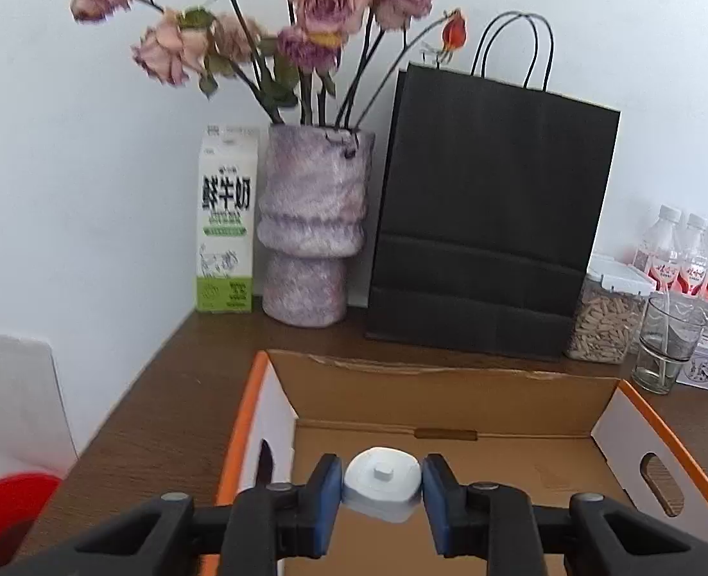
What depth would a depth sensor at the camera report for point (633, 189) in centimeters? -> About 60.6 cm.
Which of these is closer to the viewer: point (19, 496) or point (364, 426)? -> Point (364, 426).
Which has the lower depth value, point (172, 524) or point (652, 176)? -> Point (172, 524).
